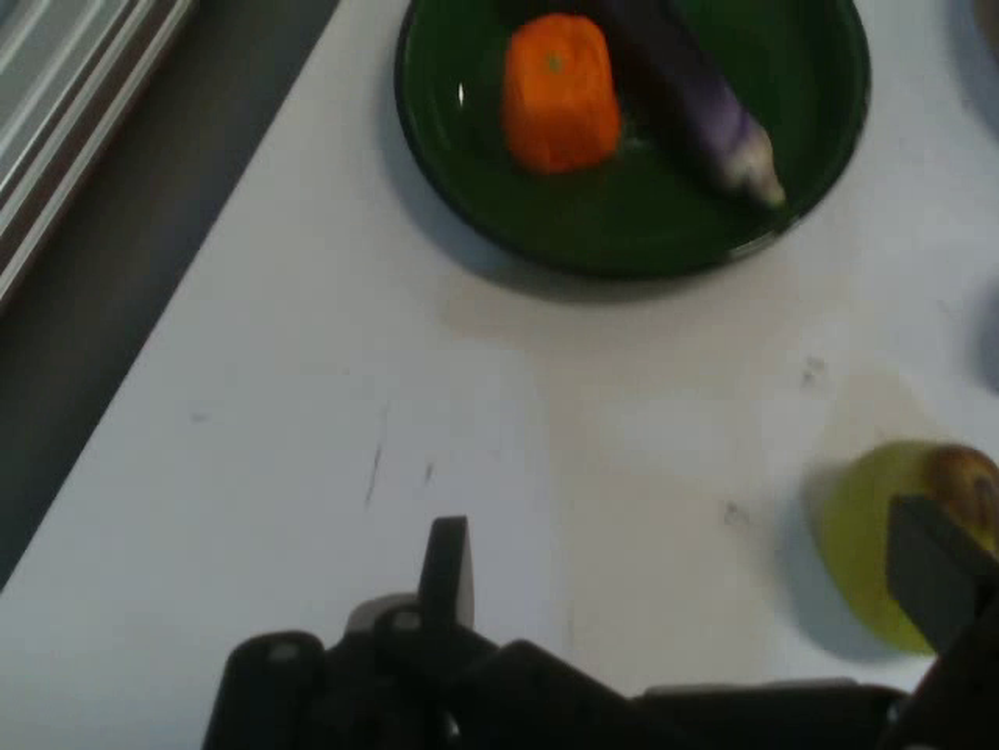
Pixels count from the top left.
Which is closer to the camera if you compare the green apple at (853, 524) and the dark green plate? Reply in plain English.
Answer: That would be the green apple.
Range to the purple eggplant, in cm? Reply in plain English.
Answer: About 44.2 cm.
